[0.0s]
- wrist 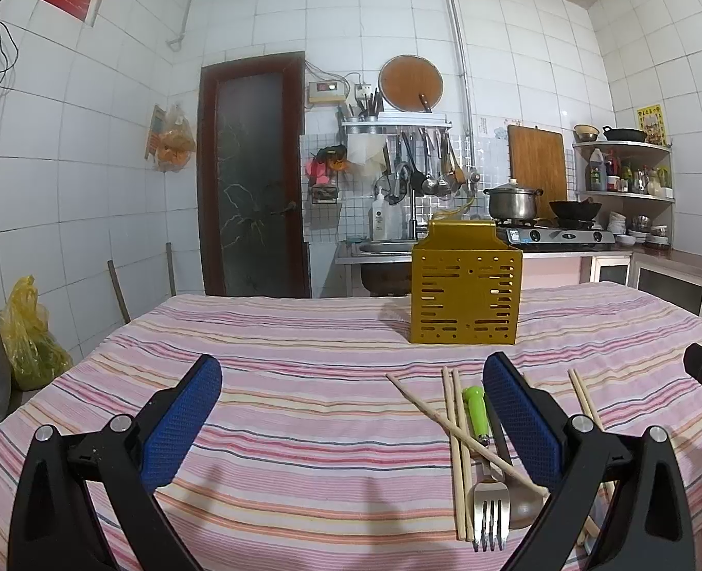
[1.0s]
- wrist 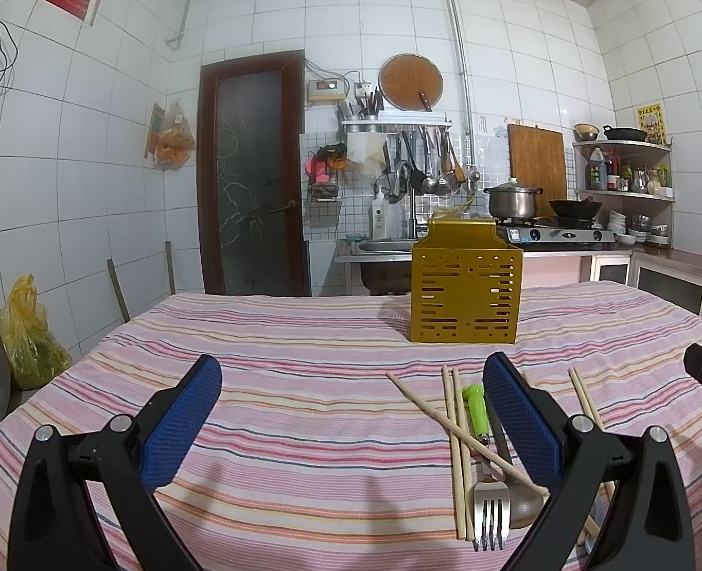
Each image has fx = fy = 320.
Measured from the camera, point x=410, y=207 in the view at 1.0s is five feet away.
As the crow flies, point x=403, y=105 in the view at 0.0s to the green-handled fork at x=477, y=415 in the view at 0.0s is six feet.
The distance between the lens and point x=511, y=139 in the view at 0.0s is five feet.
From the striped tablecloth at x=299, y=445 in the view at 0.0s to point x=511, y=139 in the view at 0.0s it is six feet.
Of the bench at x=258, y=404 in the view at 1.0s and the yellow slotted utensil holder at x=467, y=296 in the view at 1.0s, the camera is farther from the yellow slotted utensil holder.
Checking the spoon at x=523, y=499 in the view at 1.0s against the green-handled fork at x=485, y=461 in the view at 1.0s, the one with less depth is the spoon.
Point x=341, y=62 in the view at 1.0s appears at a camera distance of five feet.
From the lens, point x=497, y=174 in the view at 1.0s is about five feet away.
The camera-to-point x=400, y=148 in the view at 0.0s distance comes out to five feet.
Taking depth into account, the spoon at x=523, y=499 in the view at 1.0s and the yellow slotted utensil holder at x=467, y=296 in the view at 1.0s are one foot apart.
